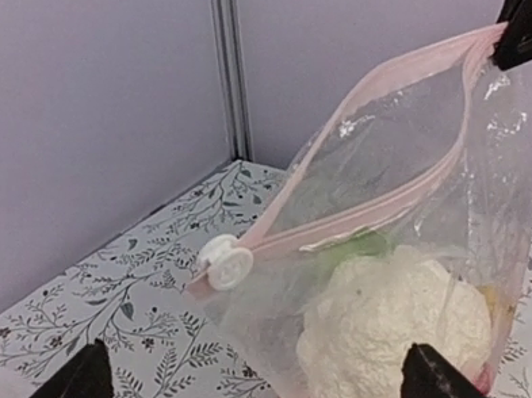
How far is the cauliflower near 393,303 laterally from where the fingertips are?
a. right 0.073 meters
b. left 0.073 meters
a
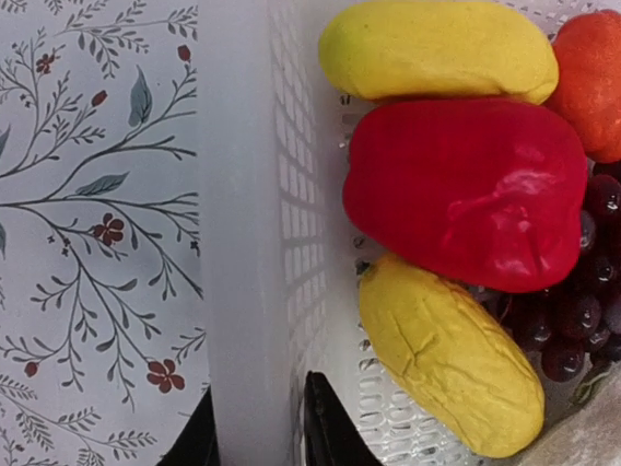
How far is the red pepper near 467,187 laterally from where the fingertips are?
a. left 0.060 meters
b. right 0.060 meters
b
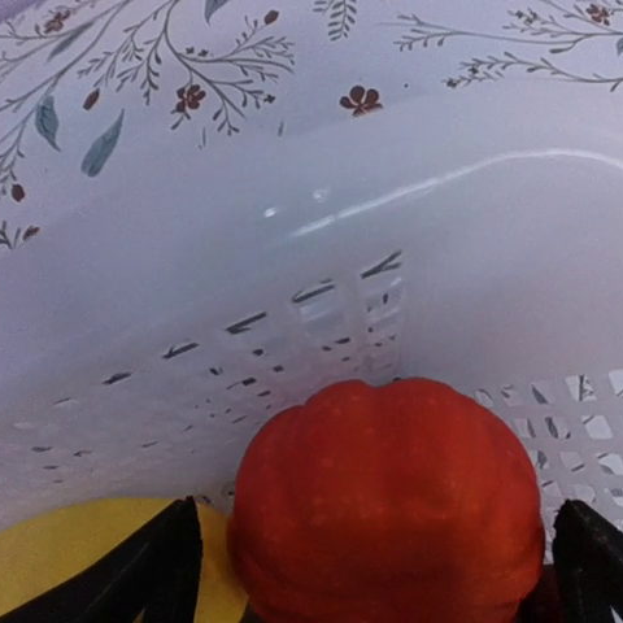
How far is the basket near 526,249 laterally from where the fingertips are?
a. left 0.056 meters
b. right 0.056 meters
b
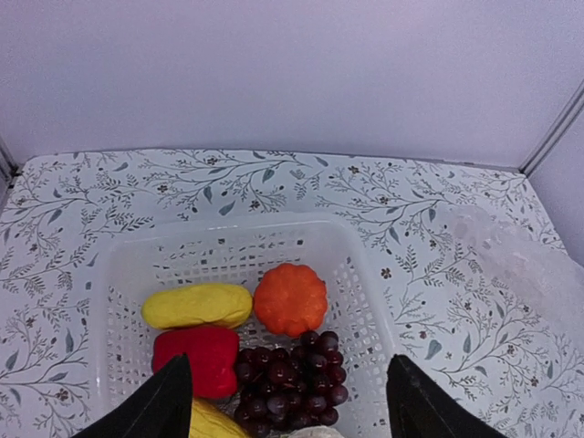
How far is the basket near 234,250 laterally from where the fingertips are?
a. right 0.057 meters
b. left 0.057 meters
b
